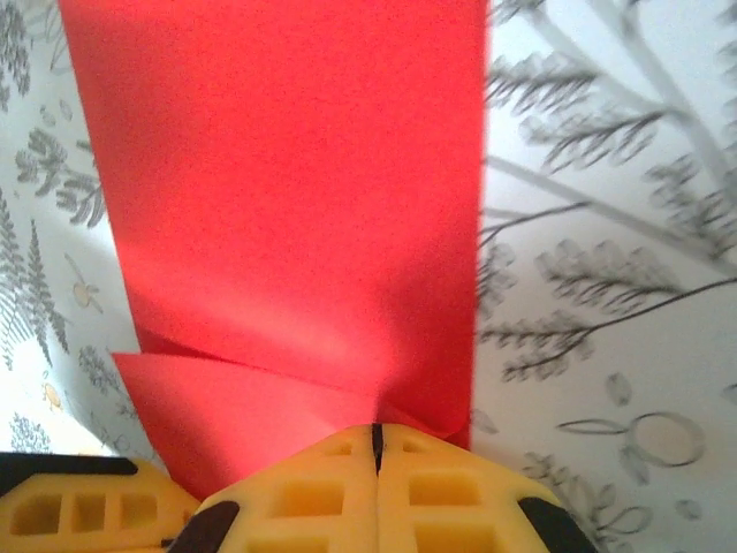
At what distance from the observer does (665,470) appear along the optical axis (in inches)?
2.65

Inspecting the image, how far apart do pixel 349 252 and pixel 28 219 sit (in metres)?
0.130

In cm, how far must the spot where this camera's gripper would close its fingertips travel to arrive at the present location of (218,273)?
5.3

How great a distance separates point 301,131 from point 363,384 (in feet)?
0.165

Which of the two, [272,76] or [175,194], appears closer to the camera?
[272,76]

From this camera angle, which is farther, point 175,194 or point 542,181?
point 175,194

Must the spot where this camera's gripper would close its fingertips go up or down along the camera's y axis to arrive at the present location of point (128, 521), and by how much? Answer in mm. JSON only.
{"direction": "down", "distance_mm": 33}

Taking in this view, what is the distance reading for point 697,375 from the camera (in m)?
0.061

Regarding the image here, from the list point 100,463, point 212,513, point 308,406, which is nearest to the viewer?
point 212,513

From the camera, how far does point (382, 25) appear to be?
6.9 centimetres

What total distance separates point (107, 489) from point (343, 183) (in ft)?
0.366

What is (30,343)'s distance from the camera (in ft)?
0.587

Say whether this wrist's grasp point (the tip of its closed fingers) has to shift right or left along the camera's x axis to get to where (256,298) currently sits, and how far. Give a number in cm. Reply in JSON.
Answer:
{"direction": "left", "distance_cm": 2.7}

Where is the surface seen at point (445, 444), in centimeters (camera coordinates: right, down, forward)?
(1.3, 3.0, 8.0)

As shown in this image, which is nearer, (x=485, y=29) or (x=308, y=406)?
(x=485, y=29)

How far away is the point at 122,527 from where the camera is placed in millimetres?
121

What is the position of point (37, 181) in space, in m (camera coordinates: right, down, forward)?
(-0.104, -0.030, 0.139)

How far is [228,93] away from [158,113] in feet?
0.074

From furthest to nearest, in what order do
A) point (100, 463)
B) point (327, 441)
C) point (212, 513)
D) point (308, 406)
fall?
point (100, 463)
point (308, 406)
point (327, 441)
point (212, 513)

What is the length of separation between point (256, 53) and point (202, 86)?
16 millimetres

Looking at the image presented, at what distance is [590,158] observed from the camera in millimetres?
61

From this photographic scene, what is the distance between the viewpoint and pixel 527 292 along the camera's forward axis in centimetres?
7.0

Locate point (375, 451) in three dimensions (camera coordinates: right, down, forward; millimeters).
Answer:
(1, 30, 78)

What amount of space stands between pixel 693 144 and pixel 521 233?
0.078ft

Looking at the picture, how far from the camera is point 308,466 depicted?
2.87 inches

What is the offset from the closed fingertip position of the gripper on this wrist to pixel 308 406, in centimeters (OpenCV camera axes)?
(-1.6, -0.6, 0.9)

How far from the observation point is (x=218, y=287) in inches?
4.16
